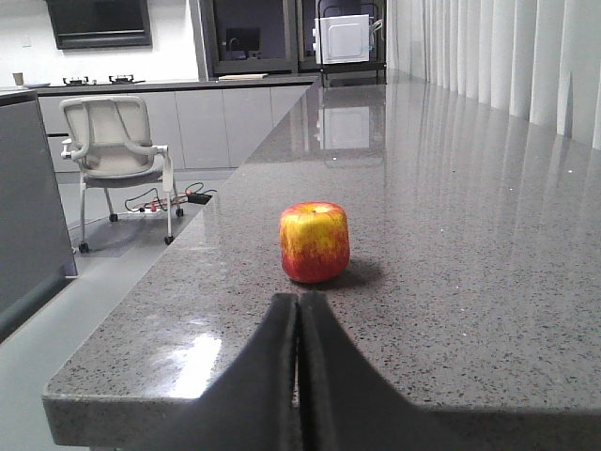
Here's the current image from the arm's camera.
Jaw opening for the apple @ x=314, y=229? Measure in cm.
5.9
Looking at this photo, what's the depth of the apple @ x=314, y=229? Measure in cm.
39.5
